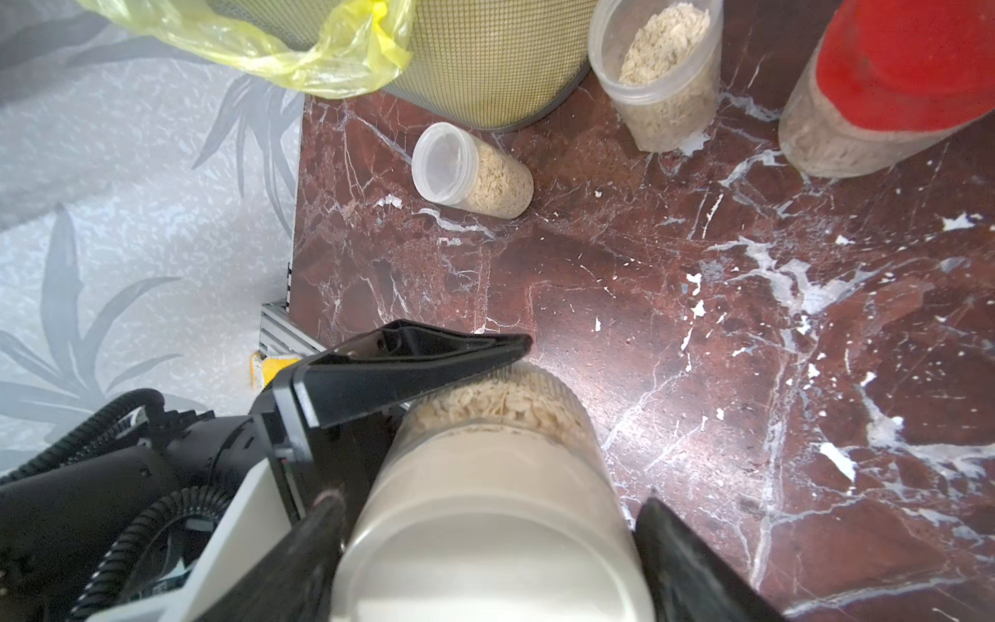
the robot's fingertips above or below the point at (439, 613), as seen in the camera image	above
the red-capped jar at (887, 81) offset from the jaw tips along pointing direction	97 mm
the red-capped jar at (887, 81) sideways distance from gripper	154 mm right
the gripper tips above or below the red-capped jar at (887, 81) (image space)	below
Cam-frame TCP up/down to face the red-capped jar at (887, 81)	up
